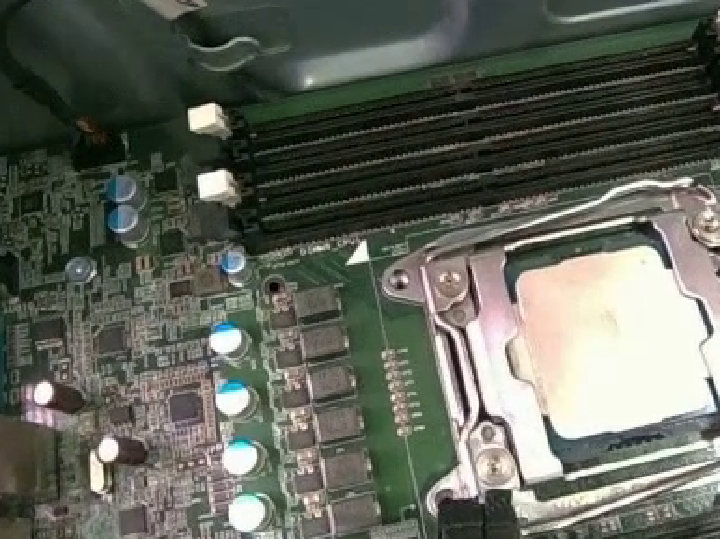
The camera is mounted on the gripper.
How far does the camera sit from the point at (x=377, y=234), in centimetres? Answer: 19.9cm
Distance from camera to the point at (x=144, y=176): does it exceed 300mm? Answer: No
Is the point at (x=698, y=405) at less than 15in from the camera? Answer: Yes
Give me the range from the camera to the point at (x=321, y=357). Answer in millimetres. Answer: 184mm
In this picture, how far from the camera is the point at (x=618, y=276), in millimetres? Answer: 180mm
